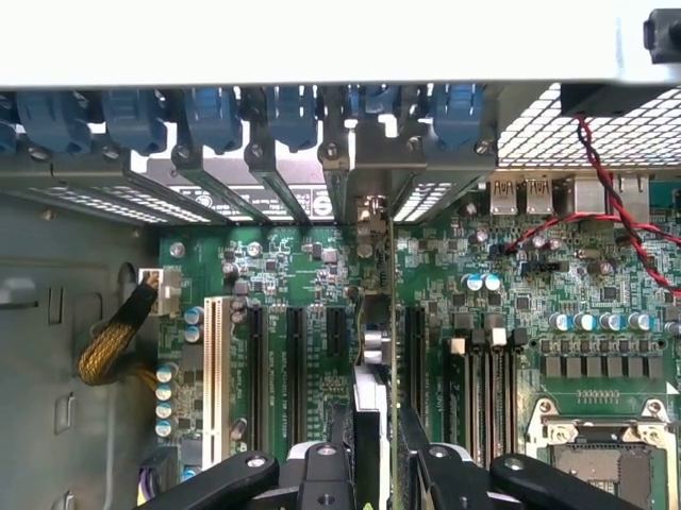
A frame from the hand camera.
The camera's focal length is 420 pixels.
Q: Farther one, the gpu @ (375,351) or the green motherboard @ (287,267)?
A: the green motherboard
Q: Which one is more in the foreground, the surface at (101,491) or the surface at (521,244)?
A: the surface at (101,491)
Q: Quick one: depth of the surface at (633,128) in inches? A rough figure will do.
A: 5 inches
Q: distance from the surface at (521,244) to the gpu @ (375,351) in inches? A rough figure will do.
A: 4 inches
